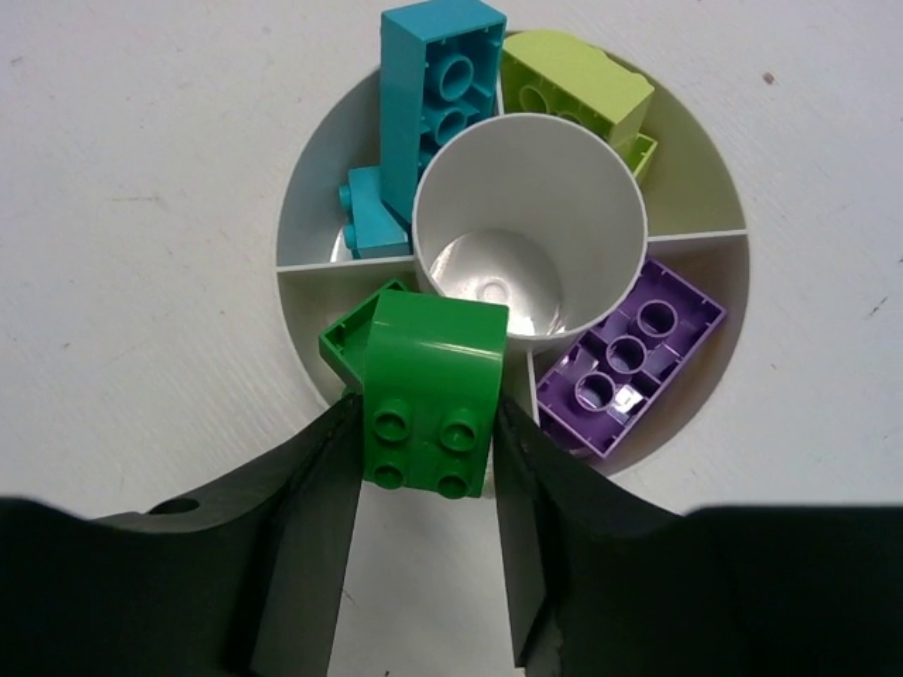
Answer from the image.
From the camera's angle, does the purple brick at column 603, row 384 head right if it's pushed at the green brick at column 433, row 346?
A) yes
B) no
B
To line the purple brick at column 603, row 384 up horizontally with the cyan lego at column 440, row 43 in the image, which way should it not slide, left or right?
A) right
B) left
A
In top-left-origin pixel coordinates, is the y of the green brick at column 433, row 346 minus the y of the central cup positive or negative?
A) negative
B) positive
B
If the robot must leave behind whichever item appears nearer the bottom of the photo, which of the cyan lego at column 440, row 43 or the central cup does it take?
A) the central cup
B) the cyan lego
B
